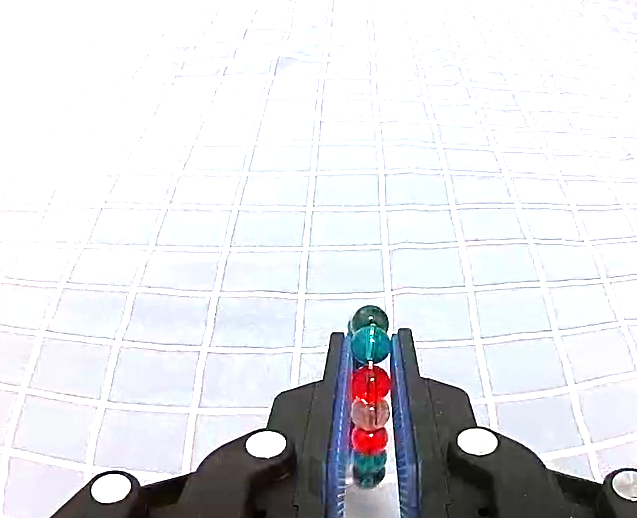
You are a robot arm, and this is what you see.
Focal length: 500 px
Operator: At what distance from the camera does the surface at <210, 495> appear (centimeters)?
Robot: 6.2 cm
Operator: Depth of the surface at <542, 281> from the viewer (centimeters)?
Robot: 29.4 cm
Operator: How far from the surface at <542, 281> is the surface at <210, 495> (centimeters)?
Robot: 28.1 cm
